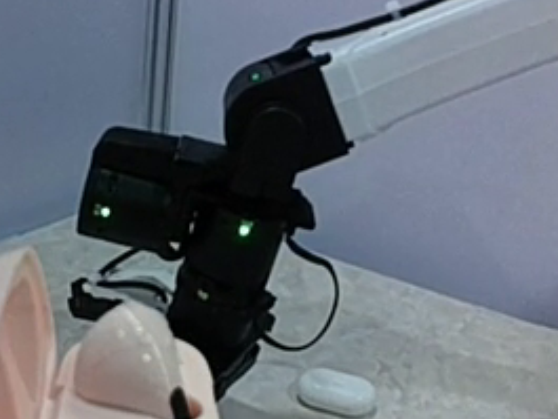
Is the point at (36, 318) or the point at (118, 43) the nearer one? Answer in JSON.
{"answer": "point at (36, 318)"}
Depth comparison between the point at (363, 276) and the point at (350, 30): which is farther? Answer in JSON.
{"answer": "point at (363, 276)"}
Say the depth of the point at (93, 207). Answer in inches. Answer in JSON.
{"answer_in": 16.4}
